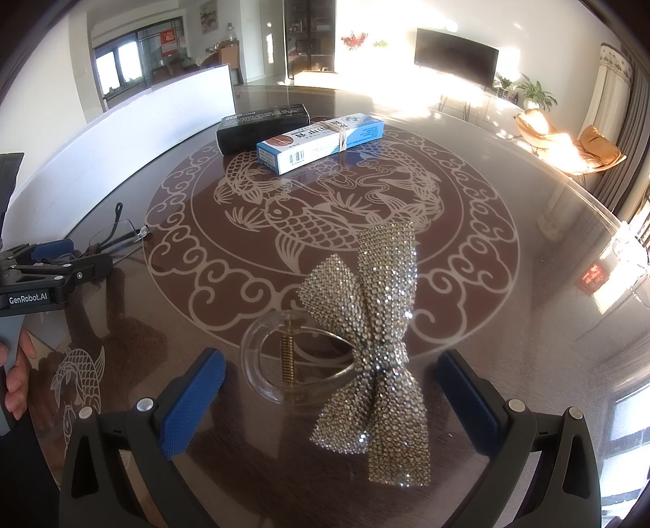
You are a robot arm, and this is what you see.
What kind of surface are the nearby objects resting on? They are on a glossy, dark brown table with a decorative fish pattern.
Find the depth of the surface at <204, 440>. I need it in inches. Round it. Answer in JSON. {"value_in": 4}
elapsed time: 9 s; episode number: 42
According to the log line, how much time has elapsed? 9 seconds
Say the depth of the rhinestone bow clip near <374, 325>. I need it in inches. Round it. Answer in JSON. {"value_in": 3}
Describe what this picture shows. A gripper with two jaws reaches toward a sparkly bow hair clip on a shiny patterned table, with two small boxes behind it and a sunlit living room in the background.
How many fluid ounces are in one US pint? 16 fluid ounces
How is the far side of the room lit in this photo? By bright, glaring sunlight
